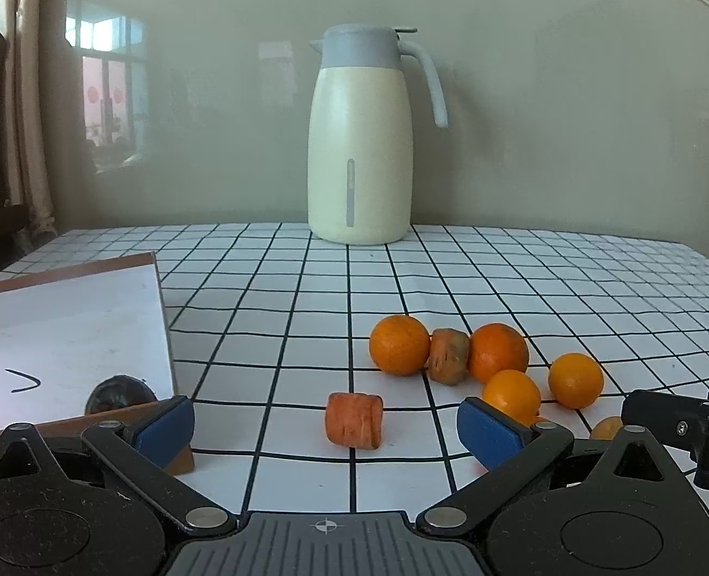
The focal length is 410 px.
Input: How far do you reckon the point at (631, 170) is from the small yellowish fruit at pixel (607, 427)?
(A) 617 mm
(B) 182 mm
(C) 99 mm
(D) 335 mm
Output: (A) 617 mm
Input: does the dark round fruit at pixel (117, 394) sit further than 400 mm away from the lens
(A) No
(B) Yes
Output: (A) No
Input: What's the distance from my viewpoint to the small yellowish fruit at pixel (607, 427)?
(A) 172 mm
(B) 92 mm
Output: (A) 172 mm
Input: Measure how far the point at (267, 116) and the dark round fruit at pixel (117, 394) are from each other.
(A) 160 mm
(B) 492 mm
(C) 863 mm
(D) 280 mm
Output: (B) 492 mm
